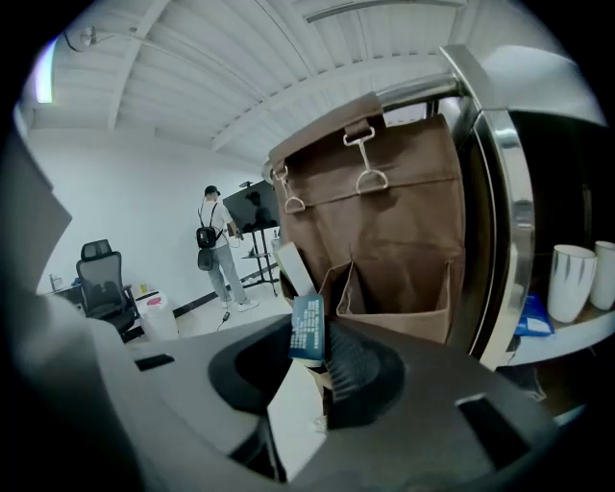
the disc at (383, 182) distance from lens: Disc not found
